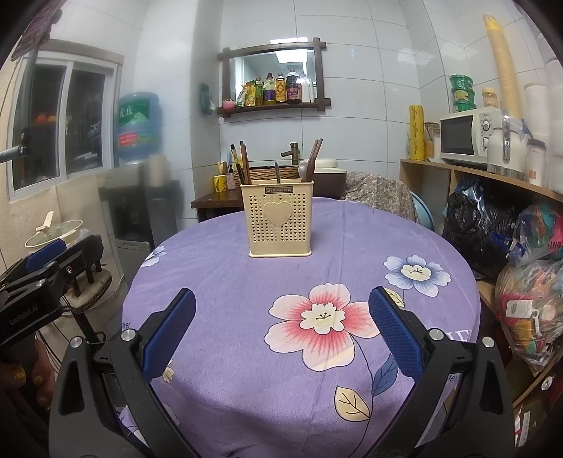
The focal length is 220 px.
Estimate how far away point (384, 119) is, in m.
1.235
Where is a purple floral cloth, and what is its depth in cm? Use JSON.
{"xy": [246, 282], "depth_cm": 36.7}
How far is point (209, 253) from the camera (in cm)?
47.6
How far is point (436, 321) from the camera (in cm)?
22.9
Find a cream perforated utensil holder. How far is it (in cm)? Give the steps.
Pixel: (280, 223)
Opposite edges: (277, 182), (279, 256)
Size in the image = √((279 - 277)² + (256 - 182)²) = 74 px
Actual size ≈ 15.5 cm
Distance from the camera = focal length × actual size / size in the image = 220 × 15.5 / 74 = 46.1 cm
